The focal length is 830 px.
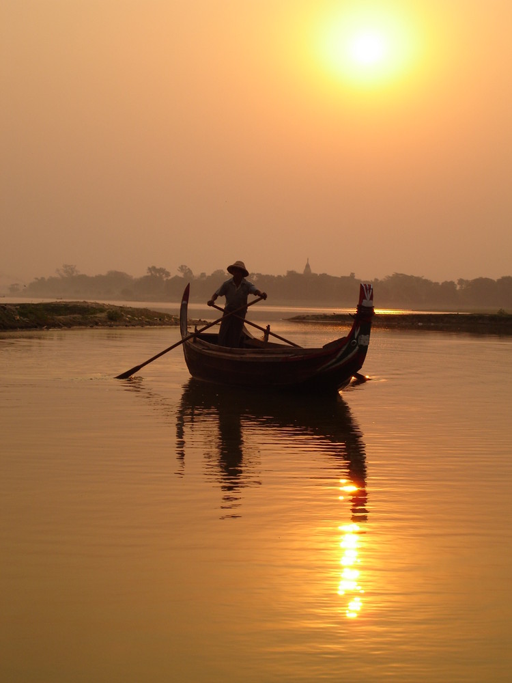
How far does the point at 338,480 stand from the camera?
8.87 meters

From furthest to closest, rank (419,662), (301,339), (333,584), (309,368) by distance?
1. (301,339)
2. (309,368)
3. (333,584)
4. (419,662)

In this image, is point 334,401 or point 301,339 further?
point 301,339

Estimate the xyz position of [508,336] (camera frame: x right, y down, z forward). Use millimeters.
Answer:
(15033, -304, 49375)

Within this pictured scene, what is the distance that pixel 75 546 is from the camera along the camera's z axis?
20.2ft

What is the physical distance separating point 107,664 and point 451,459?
6744 millimetres

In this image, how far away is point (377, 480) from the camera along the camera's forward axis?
8.89 m

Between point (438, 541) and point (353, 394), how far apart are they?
11.5 m

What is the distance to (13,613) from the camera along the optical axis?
4855 mm

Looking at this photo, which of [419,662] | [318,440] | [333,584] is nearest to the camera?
[419,662]

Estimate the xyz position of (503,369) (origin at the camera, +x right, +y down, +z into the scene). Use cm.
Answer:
(731, 84, 2453)

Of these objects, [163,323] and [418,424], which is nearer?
[418,424]

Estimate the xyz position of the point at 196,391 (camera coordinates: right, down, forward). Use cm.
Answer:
(-126, 105, 1769)

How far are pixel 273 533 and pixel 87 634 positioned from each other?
226cm

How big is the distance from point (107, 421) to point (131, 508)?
5.60 m

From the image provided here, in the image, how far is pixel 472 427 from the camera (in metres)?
13.0

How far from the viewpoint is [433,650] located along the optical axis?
14.8 feet

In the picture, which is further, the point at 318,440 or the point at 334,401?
the point at 334,401

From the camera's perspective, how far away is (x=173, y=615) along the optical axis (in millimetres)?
4887

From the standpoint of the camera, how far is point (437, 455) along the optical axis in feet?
34.4

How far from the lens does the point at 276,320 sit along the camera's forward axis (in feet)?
238

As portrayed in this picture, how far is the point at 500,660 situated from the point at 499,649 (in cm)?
13

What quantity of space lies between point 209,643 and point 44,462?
515 centimetres
